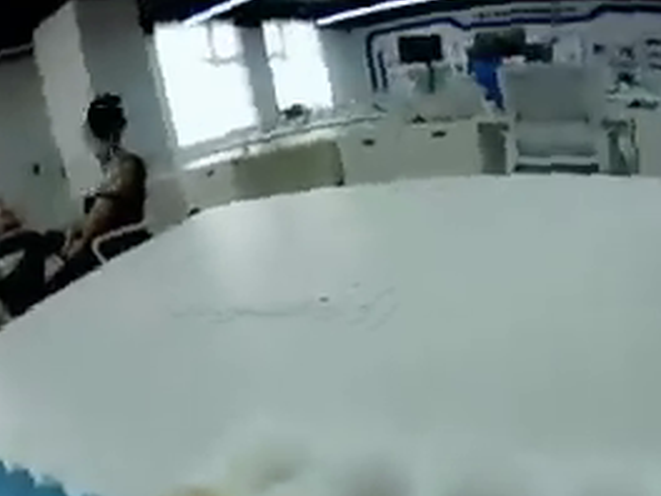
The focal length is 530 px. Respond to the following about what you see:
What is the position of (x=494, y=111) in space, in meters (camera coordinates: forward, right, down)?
(2.667, 0.839, -0.768)

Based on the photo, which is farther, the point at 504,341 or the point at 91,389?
the point at 91,389

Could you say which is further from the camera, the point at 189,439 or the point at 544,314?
the point at 544,314

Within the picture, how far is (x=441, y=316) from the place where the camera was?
1.443 ft

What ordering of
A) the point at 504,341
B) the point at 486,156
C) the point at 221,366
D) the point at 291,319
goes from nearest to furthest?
the point at 504,341, the point at 221,366, the point at 291,319, the point at 486,156

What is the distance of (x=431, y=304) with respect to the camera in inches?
18.36

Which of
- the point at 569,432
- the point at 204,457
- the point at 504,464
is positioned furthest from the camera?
the point at 204,457

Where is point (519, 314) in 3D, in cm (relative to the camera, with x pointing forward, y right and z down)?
(41.4, 15.5, 5.0)

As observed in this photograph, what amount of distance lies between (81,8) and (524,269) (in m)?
4.731

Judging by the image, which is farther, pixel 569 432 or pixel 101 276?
pixel 101 276

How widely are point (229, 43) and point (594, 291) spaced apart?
687.2 cm

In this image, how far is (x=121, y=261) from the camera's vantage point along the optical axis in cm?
103.4

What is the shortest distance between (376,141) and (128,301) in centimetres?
224.5

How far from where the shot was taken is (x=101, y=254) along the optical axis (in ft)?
6.705

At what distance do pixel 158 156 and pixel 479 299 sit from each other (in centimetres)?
483.6

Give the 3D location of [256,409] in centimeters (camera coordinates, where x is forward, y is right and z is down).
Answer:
(36.2, -5.4, 11.4)

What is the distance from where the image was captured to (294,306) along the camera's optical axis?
0.536 meters

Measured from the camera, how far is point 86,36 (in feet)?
13.204

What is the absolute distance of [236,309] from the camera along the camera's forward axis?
56.9 centimetres

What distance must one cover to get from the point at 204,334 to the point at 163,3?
5708 millimetres

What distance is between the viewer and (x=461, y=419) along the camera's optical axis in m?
0.297

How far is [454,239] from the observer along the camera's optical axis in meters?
0.637

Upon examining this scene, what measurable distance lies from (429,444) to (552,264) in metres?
0.341
